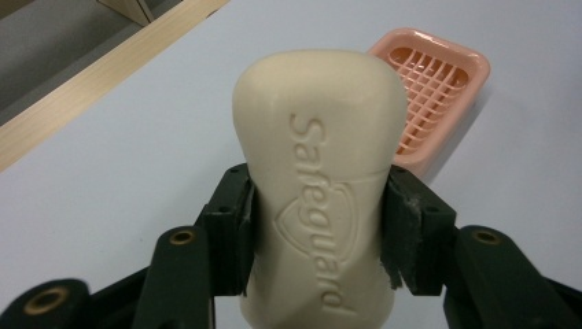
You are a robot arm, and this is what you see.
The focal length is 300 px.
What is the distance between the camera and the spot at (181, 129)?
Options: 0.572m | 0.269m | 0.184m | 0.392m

0.269m

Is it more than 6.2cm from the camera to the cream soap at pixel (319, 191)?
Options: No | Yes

Yes

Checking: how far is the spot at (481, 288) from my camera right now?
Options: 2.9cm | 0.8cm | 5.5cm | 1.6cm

5.5cm

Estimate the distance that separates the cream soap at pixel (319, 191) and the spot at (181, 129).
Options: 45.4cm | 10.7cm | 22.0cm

22.0cm

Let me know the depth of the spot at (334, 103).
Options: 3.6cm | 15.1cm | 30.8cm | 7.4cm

7.4cm

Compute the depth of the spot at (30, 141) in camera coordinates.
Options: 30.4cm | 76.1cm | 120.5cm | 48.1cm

30.4cm

